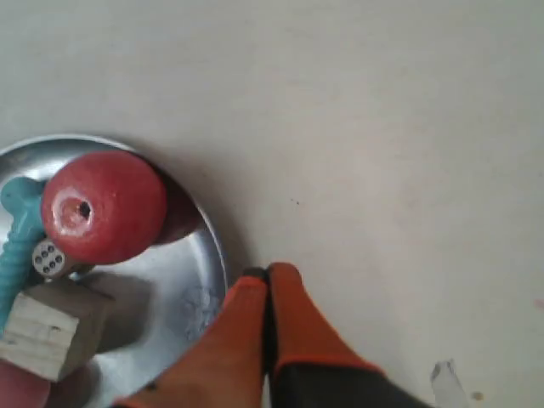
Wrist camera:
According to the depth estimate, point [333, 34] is 0.321 m from the camera.
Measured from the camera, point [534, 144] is 0.302 m away.
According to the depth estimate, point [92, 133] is 0.342 m from the camera.
